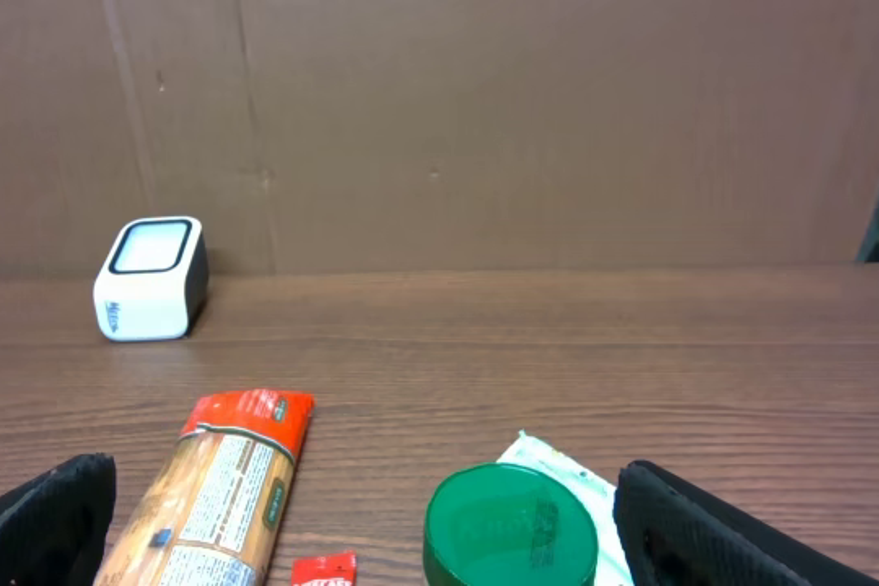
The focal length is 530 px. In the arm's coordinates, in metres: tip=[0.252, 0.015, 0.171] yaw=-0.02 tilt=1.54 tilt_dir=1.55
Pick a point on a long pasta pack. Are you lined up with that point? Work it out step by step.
Long pasta pack: pixel (197, 539)
Going straight down, the gripper lands: below the image
Error right in the image: about -0.091 m
Error up in the image: about 0.109 m
Image right, in the arm's axes = (cos(yaw), sin(yaw)) = (cos(-0.02), sin(-0.02)) = (1.000, -0.020)
Image up, in the arm's axes = (-sin(yaw), cos(yaw)) = (0.020, 1.000)
Move = error right * image right + error up * image up = -0.091 * (1.000, -0.020) + 0.109 * (0.020, 1.000) = (-0.089, 0.111) m
Target = tip + move = (0.252, 0.015) + (-0.089, 0.111) = (0.163, 0.126) m
Length of the move = sqrt((-0.089)^2 + 0.111^2) = 0.142 m
Lined up (within 0.02 m)? 0.142 >= 0.02, so no
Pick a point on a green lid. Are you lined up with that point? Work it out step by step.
Green lid: pixel (508, 526)
Going straight down, the gripper lands: below the image
Error right in the image: about 0.050 m
Error up in the image: about 0.068 m
Image right, in the arm's axes = (cos(yaw), sin(yaw)) = (cos(-0.02), sin(-0.02)) = (1.000, -0.020)
Image up, in the arm's axes = (-sin(yaw), cos(yaw)) = (0.020, 1.000)
Move = error right * image right + error up * image up = 0.050 * (1.000, -0.020) + 0.068 * (0.020, 1.000) = (0.051, 0.067) m
Target = tip + move = (0.252, 0.015) + (0.051, 0.067) = (0.303, 0.082) m
Length of the move = sqrt(0.051^2 + 0.067^2) = 0.084 m
Lined up (within 0.02 m)? 0.084 >= 0.02, so no
